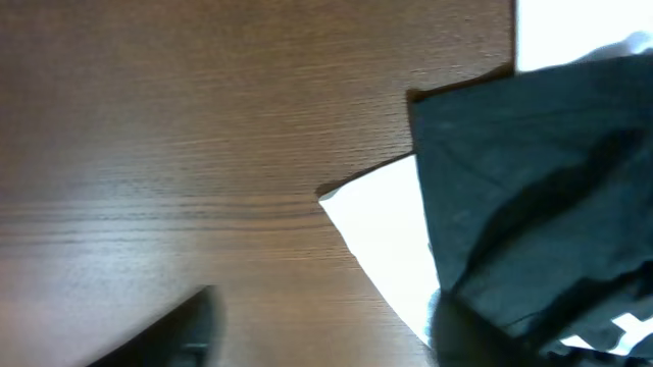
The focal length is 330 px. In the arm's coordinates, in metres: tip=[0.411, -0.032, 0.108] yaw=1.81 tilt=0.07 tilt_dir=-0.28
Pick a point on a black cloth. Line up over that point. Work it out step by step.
Black cloth: at (534, 141)
Spot straight below the gripper: (331, 149)
Gap right in the picture ≈ 0.112 m
Gap up in the picture ≈ 0.011 m
Picture right, in the arm's axes = (cos(yaw), sin(yaw)) = (cos(1.81), sin(1.81)) = (-0.237, 0.972)
Picture up, in the arm's axes = (-sin(yaw), cos(yaw)) = (-0.972, -0.237)
Move = gap right · picture right + gap up · picture up = 0.112 · (-0.237, 0.972) + 0.011 · (-0.972, -0.237) = (-0.037, 0.106) m
Target = tip + move = (0.411, -0.032) + (-0.037, 0.106) = (0.374, 0.074) m
Distance to move = √((-0.037)² + 0.106²) = 0.112 m
Lined up before moving (within 0.02 m)? 0.112 ≥ 0.02, so no
